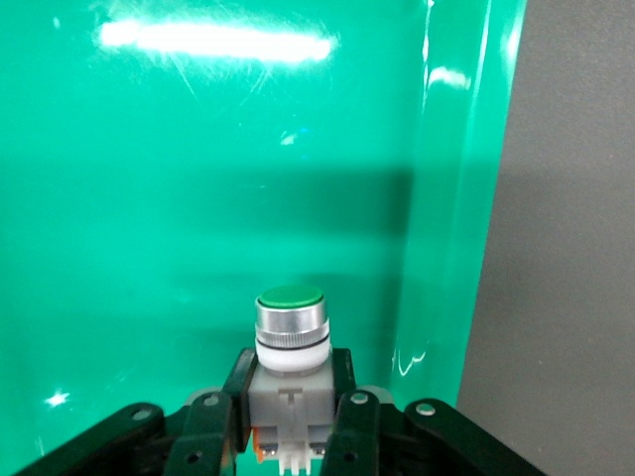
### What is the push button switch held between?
The black gripper fingers

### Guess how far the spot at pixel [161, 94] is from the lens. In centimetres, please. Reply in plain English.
I'd estimate 16.0 cm.

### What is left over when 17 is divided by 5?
A remainder of 2

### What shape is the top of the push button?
The top of the push button is round.

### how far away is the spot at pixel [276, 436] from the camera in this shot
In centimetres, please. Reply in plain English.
Roughly 13.7 cm from the viewpoint.

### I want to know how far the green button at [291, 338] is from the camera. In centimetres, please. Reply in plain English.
I'd say 13.8 cm.

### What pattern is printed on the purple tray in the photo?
The tray isn't purple; it is plain, shiny green.

